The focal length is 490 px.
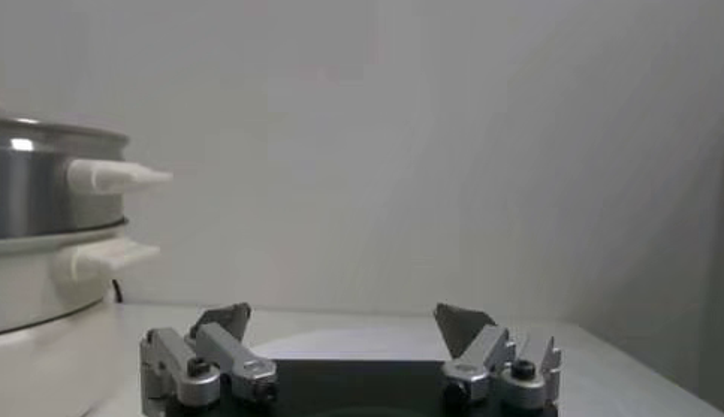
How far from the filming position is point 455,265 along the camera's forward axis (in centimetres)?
68.2

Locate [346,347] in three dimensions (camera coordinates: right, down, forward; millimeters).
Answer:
(-17, 142, 506)

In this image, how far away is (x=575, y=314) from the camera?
68.5cm

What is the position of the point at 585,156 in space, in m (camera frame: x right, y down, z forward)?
(0.292, -0.069, 0.667)

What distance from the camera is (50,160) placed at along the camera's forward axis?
29.6cm

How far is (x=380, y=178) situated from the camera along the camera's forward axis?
2.207 ft

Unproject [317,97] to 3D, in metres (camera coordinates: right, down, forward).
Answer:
(-0.062, -0.153, 0.670)

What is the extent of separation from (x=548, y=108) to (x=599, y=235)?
7.15 inches

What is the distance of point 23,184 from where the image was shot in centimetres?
28.1

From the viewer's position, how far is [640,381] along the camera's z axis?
50.3cm

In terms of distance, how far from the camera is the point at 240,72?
2.190ft

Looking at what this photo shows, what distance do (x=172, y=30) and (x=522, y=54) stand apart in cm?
47.8

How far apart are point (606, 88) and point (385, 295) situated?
1.305ft

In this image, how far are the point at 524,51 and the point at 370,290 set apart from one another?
0.38m

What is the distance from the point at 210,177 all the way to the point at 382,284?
28.3 centimetres

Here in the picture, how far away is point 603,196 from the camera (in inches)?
26.42

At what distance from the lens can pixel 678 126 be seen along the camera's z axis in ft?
2.17

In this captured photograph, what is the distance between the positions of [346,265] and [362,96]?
0.23m
